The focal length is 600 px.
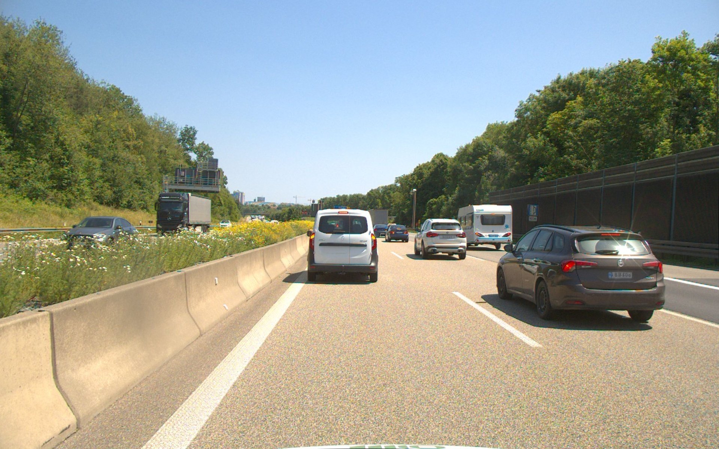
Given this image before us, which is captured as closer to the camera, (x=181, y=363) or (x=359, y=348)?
(x=181, y=363)

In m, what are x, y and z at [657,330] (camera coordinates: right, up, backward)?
(4.30, -1.54, -8.92)

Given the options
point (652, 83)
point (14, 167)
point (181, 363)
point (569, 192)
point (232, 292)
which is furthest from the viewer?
point (14, 167)

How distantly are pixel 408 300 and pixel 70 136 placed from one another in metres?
63.2

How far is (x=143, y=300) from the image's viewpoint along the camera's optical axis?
615 centimetres

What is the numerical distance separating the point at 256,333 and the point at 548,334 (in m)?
4.01

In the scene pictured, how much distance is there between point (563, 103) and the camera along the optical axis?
58935 millimetres

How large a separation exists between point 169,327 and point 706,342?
6.84 meters

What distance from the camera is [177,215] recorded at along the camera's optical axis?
56.6 m

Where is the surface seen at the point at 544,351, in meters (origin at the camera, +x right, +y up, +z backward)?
(2.16, -1.50, -7.30)

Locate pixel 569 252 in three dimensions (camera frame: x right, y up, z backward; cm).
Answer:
(310, -46, -922)

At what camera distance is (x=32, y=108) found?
64908mm

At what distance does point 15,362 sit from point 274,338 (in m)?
4.22

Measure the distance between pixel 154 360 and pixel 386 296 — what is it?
703 cm

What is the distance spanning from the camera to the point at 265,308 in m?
10.5

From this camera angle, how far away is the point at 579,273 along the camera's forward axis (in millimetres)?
8675

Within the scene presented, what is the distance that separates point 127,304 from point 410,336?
3.83m

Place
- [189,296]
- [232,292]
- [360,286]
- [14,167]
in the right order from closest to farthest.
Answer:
[189,296] < [232,292] < [360,286] < [14,167]

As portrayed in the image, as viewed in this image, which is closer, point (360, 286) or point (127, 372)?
point (127, 372)

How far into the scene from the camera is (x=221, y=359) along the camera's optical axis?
6.55m

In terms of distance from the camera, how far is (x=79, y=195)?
230ft

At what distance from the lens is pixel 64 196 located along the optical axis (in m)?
66.3

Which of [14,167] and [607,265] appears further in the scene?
[14,167]
